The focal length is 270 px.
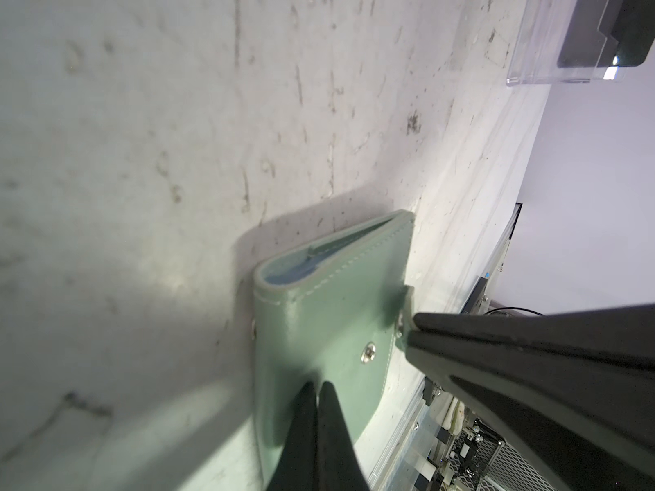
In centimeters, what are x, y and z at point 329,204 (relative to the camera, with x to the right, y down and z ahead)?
(0.0, -1.1, 7.7)

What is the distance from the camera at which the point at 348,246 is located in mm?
83

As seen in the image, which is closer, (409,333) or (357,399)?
(409,333)

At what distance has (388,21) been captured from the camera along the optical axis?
72 mm

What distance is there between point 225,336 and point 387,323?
8.4 centimetres

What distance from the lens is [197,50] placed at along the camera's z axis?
1.66 inches

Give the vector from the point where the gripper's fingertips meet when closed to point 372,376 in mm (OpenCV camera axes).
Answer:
(25, 11, 40)

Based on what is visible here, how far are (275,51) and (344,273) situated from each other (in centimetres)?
5.4

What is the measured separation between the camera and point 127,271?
0.146 feet

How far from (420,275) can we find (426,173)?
0.070m

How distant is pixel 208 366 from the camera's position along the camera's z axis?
2.43 inches

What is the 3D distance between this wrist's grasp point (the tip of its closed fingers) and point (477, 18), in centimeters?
15.4

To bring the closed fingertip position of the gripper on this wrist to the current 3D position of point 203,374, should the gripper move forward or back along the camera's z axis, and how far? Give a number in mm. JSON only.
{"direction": "back", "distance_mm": 34}

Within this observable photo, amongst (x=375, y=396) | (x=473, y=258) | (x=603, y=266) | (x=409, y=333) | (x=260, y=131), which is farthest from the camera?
(x=603, y=266)

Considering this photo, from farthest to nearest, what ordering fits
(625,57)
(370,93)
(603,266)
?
(603,266) → (625,57) → (370,93)

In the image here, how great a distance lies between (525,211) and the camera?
570 mm

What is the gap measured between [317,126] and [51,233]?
0.053 m

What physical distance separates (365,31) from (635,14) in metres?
0.262

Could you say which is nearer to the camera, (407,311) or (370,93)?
(370,93)

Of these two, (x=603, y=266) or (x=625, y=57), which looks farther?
(x=603, y=266)

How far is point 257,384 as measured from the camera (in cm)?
7.3

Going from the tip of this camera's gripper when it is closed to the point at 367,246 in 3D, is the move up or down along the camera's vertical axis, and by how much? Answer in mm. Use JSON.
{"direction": "up", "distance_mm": 49}

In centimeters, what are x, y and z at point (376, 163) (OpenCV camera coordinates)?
(1.6, -2.4, 8.8)

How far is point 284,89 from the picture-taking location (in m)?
0.055

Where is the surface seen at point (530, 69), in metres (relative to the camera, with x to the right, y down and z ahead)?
(0.145, -0.117, 0.198)

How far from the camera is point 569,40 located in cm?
20.5

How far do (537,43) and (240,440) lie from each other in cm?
27.3
